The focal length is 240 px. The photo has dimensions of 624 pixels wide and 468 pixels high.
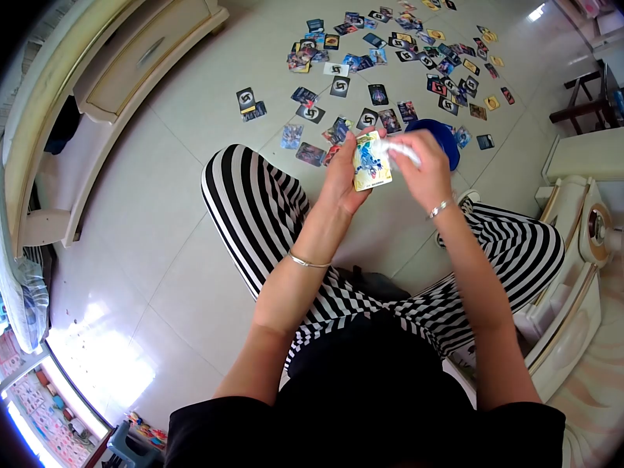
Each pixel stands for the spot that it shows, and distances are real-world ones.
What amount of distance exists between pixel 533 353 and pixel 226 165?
0.767 meters

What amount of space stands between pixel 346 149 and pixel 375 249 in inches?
18.23

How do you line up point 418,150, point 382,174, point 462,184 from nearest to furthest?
point 418,150, point 382,174, point 462,184

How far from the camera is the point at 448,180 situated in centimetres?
27.8

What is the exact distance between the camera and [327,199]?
1.063ft

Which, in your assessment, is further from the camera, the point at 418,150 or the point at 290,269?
the point at 290,269

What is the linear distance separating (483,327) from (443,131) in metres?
0.656

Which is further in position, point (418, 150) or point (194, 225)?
point (194, 225)

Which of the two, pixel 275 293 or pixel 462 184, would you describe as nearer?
pixel 275 293

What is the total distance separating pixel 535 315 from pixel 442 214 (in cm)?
55.0

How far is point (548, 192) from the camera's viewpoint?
59.9 centimetres

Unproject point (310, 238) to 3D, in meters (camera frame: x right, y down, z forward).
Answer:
(-0.002, 0.006, 0.334)

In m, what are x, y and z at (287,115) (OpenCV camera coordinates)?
(-0.087, -0.384, 0.710)

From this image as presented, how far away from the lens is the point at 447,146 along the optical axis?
651 mm

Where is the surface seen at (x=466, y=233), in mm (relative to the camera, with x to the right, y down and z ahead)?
(216, -1, 286)

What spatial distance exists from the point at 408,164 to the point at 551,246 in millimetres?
317

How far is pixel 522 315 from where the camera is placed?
46.3cm

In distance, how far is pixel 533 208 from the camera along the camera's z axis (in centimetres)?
70.9

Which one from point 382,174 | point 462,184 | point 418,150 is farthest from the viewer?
point 462,184

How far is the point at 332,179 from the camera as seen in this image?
32.1cm

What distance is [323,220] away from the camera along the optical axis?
1.076 feet

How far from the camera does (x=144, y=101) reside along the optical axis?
0.708 metres

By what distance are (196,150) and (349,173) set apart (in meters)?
0.629
